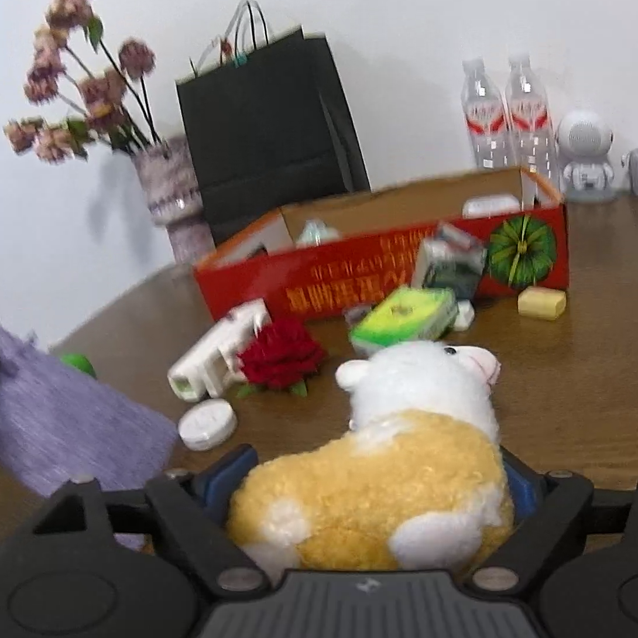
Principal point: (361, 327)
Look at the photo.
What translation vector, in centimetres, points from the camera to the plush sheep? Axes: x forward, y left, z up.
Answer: (8.8, -1.0, -2.9)
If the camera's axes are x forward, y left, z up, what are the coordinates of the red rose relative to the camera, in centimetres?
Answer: (29.3, 5.7, -0.4)
